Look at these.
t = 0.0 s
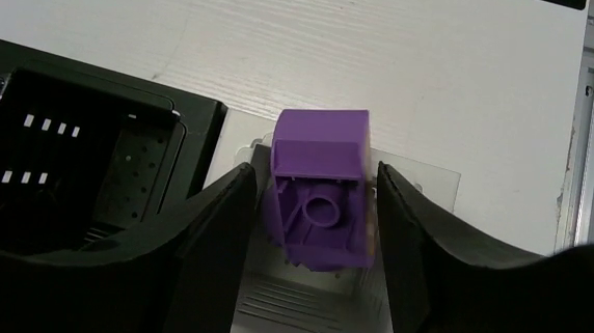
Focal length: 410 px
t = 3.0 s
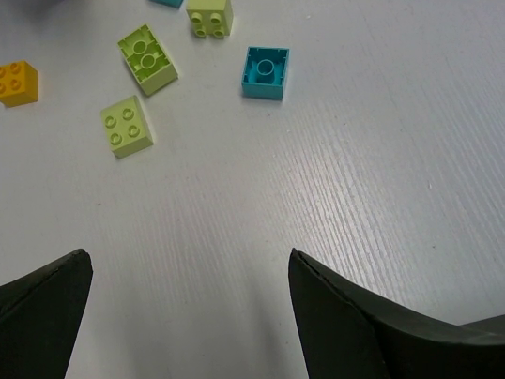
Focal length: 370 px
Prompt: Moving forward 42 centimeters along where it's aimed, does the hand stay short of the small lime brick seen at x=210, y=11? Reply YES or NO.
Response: NO

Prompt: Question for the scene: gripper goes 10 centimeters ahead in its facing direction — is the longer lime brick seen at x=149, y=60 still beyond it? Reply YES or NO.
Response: YES

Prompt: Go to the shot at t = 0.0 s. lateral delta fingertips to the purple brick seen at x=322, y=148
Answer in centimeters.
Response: For the purple brick seen at x=322, y=148: 0.3 centimeters to the right.

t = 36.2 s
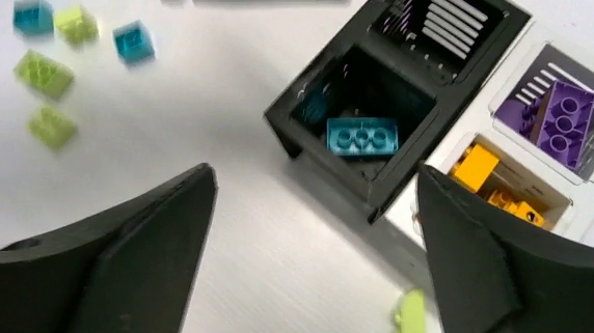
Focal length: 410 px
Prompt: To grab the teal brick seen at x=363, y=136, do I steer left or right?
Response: Looks like right.

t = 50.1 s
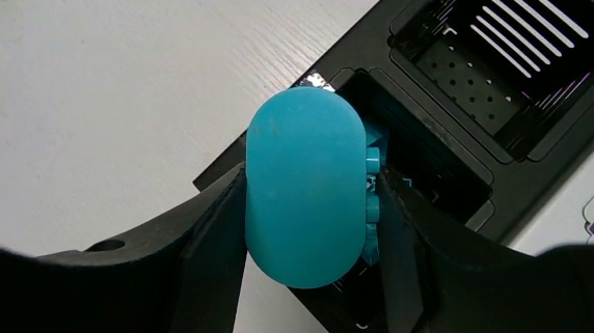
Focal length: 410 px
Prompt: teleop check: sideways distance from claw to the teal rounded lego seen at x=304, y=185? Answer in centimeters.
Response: Probably 0.2 centimeters to the left.

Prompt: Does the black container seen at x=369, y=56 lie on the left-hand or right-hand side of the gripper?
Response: Confirmed: right.

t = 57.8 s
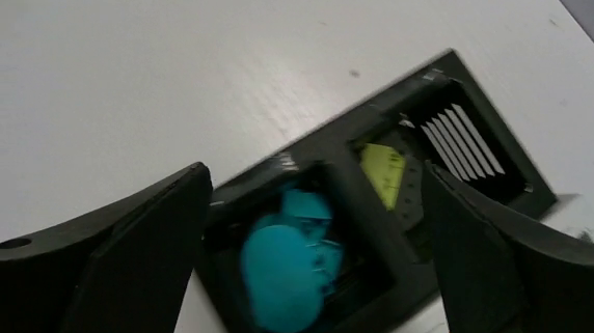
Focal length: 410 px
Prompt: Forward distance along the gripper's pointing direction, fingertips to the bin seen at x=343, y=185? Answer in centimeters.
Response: That'd be 3.2 centimeters.

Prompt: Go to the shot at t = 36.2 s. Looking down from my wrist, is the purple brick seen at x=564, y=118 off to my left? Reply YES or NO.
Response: NO

